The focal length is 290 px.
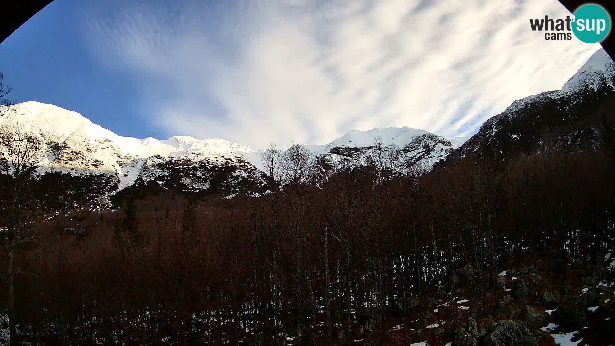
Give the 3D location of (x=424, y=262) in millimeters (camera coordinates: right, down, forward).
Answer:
(12667, 9748, 31031)

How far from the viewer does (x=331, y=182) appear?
23094mm

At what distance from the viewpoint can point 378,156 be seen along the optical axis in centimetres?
2908

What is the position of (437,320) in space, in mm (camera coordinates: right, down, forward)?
(8628, 9844, 19047)

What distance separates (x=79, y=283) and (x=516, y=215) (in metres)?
46.1

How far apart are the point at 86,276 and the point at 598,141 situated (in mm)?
84106

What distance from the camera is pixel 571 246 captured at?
1102 inches

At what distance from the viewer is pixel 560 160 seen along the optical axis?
3462 cm

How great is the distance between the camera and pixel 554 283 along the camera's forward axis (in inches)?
867

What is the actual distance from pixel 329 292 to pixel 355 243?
17.5ft

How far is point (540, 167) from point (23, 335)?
58.9 metres

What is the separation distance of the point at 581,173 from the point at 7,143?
51612mm

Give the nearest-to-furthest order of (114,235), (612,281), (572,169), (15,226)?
(15,226), (612,281), (572,169), (114,235)

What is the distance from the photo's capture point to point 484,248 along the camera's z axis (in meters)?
32.4

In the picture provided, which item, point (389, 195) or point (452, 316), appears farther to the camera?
point (389, 195)

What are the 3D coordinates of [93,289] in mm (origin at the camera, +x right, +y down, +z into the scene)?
(-19915, 10813, 26562)

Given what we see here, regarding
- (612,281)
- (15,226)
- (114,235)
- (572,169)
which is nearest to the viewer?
(15,226)

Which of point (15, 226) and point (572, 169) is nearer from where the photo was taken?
point (15, 226)

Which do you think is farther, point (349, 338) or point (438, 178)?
point (438, 178)

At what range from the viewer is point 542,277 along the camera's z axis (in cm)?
2288

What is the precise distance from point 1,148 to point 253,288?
20455 mm

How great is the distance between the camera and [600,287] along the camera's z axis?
54.7ft

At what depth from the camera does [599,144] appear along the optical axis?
2051 inches
